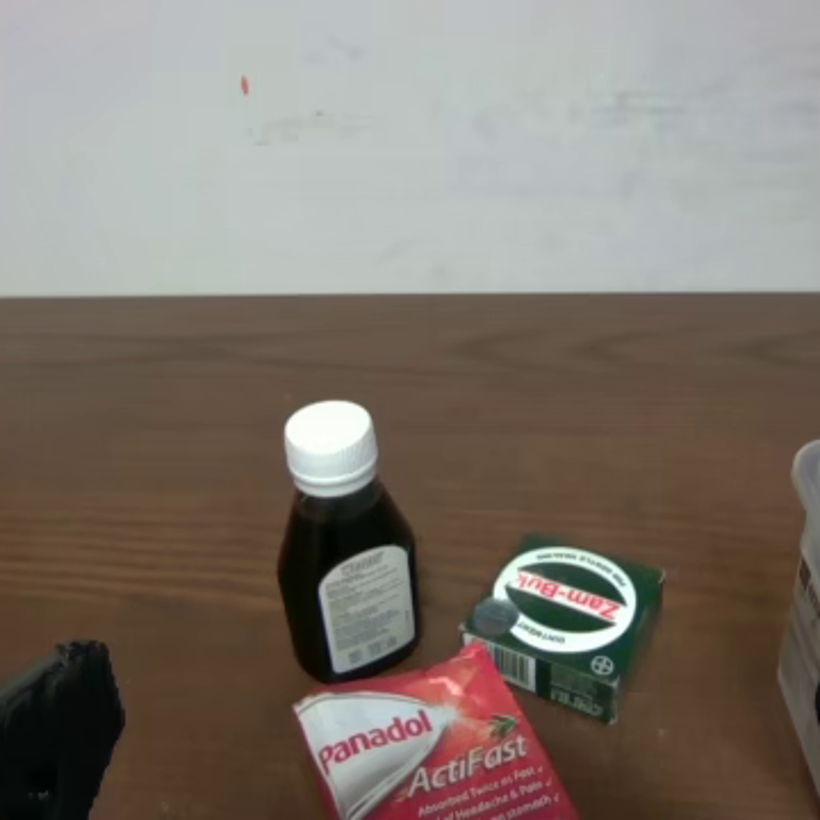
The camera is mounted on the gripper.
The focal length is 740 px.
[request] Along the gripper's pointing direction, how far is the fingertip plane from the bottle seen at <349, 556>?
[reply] 13.8 cm
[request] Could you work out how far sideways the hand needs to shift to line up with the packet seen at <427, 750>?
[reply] 0.7 cm to the left
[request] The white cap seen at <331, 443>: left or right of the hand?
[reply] Left
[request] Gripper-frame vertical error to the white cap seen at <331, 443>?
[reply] 4.4 cm down
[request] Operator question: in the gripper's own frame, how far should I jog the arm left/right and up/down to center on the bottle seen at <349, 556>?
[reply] 3.5 cm to the left / 8.6 cm down
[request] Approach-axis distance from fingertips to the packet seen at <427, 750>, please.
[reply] 8.7 cm
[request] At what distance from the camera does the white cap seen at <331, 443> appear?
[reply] 24.3 cm
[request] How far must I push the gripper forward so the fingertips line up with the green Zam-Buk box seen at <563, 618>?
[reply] 14.8 cm
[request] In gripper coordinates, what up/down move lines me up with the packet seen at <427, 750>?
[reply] 12.1 cm down
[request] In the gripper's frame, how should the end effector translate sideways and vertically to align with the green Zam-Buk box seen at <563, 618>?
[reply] 4.3 cm to the right / 12.2 cm down
